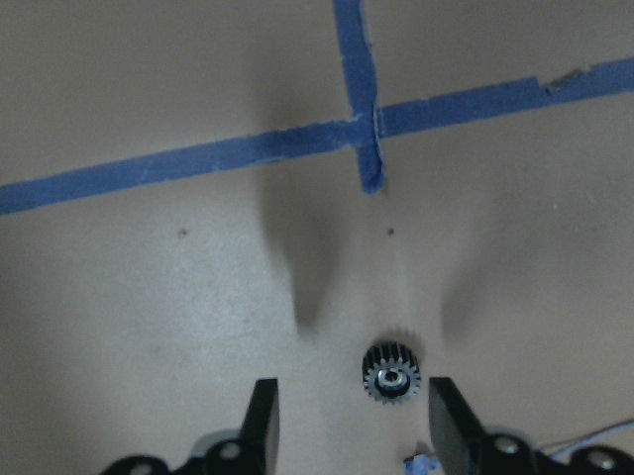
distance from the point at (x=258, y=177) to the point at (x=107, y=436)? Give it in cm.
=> 14 cm
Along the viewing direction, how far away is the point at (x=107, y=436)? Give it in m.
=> 0.20 m
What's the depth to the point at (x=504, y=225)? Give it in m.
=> 0.16 m
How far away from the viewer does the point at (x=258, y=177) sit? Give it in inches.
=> 6 in
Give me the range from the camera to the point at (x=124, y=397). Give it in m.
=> 0.19 m
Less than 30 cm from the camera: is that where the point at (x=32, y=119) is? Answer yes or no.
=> yes
